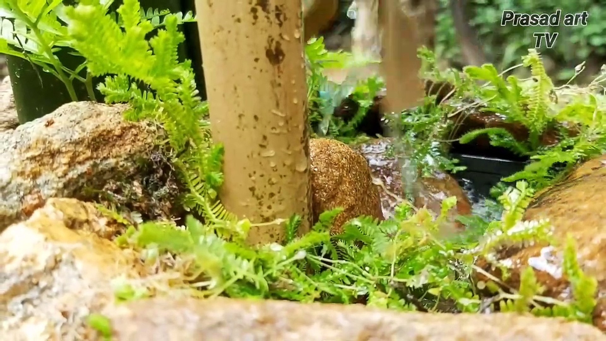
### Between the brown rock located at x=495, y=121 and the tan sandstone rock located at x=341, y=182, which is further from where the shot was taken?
the brown rock

